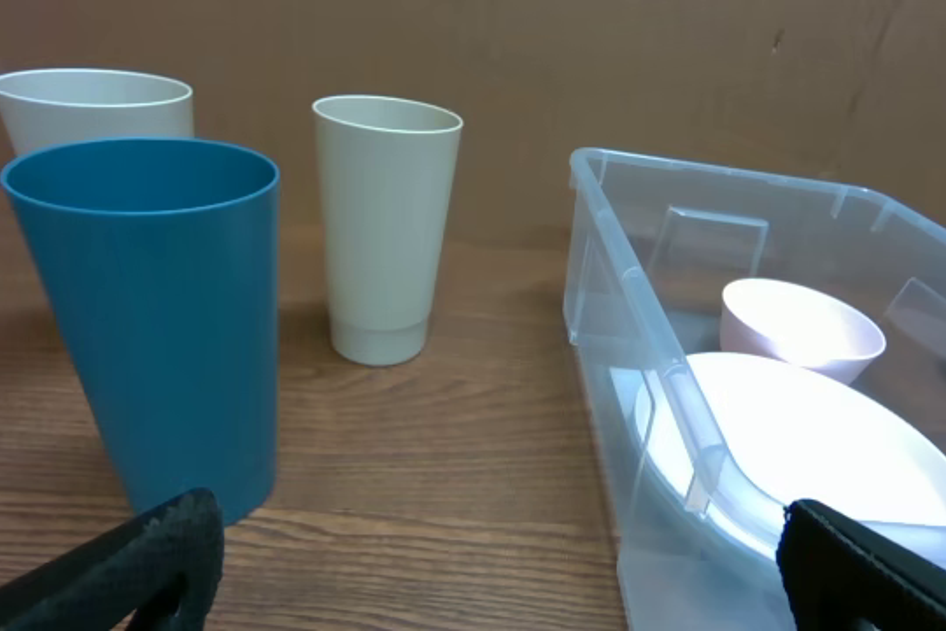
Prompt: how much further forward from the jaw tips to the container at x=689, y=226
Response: ~40.6 centimetres.

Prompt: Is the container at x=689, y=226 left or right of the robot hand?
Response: Right.

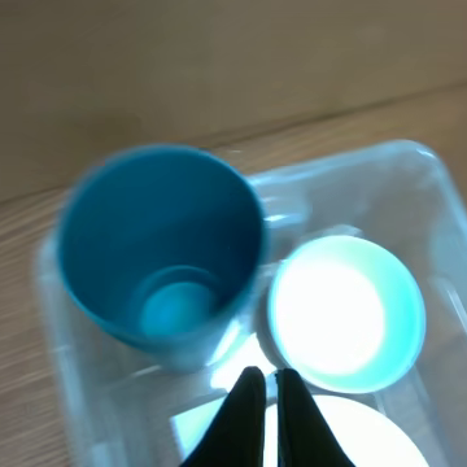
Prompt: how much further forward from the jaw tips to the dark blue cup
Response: ~12.8 centimetres.

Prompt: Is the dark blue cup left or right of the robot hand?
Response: Left.

